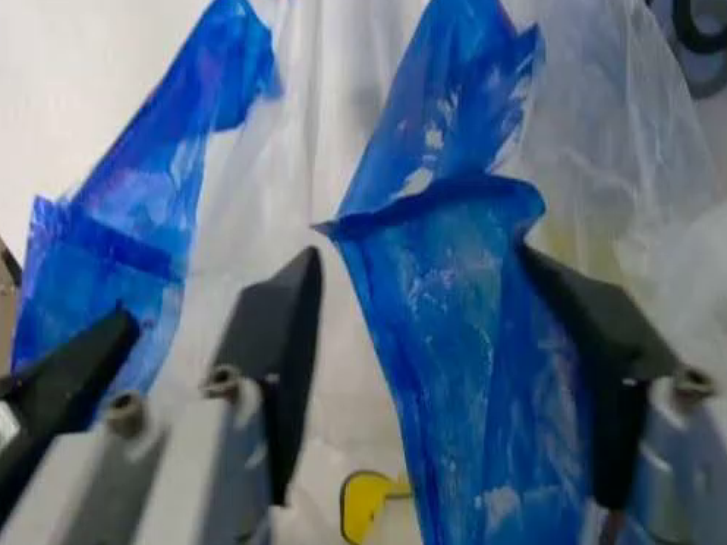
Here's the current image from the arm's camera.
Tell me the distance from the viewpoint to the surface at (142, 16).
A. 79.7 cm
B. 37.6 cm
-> B
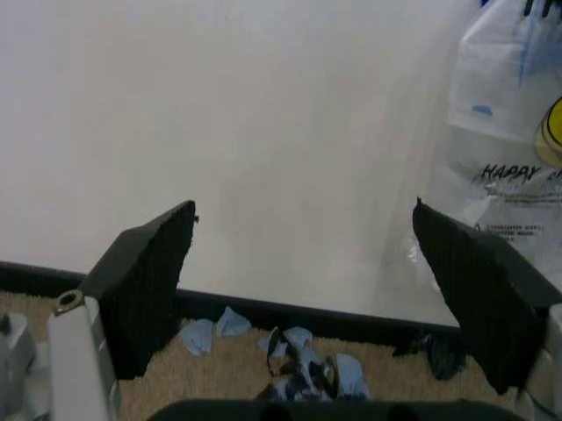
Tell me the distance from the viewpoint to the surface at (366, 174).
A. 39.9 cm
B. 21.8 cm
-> A
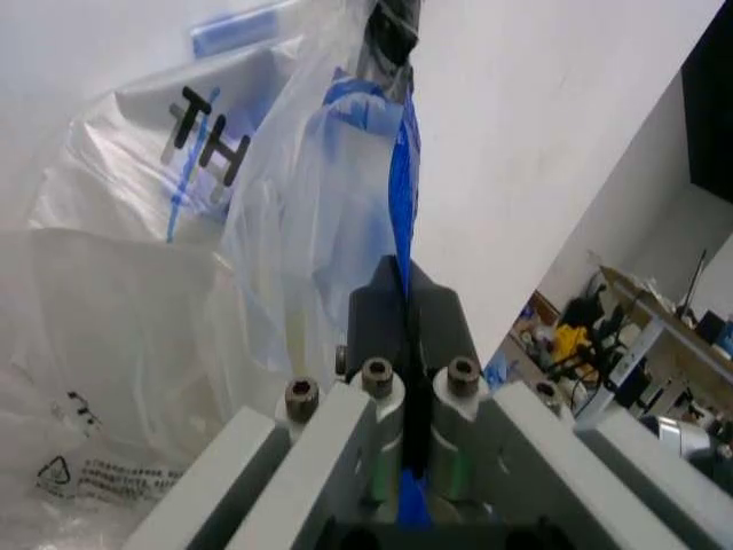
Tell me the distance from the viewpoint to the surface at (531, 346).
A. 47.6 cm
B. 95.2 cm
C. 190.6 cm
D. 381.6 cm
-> D
